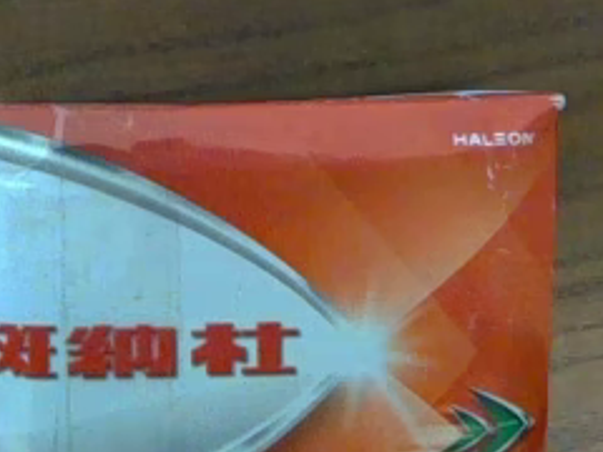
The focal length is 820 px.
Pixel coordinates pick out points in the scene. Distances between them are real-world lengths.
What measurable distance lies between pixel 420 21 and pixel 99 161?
0.190ft

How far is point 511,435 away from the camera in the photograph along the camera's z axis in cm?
9.4

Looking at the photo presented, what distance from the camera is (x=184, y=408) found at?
0.293ft

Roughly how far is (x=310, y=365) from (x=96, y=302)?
0.02 metres

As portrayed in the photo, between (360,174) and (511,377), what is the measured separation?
2.8cm

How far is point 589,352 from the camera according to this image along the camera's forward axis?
0.14 m

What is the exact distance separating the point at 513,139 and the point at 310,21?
4.2cm

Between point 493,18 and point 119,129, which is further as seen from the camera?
point 493,18

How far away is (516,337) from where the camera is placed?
0.304 feet

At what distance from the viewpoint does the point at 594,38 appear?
125 millimetres

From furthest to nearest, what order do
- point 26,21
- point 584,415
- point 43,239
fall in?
point 584,415 > point 26,21 > point 43,239

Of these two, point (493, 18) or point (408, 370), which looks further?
point (493, 18)

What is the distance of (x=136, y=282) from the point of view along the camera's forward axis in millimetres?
88

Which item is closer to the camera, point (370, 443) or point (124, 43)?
point (370, 443)

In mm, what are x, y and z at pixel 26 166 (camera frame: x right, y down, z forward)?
(-30, -6, 86)

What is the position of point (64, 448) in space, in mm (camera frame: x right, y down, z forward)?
(-26, 24, 89)

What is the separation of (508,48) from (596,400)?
0.192 feet

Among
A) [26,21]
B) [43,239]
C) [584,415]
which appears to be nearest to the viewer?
[43,239]

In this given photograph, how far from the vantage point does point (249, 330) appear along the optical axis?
0.09 metres

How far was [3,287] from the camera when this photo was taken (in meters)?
0.09

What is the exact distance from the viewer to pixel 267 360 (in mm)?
89

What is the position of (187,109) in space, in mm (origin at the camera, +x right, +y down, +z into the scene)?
(-13, -13, 88)

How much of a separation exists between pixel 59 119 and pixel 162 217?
0.051ft
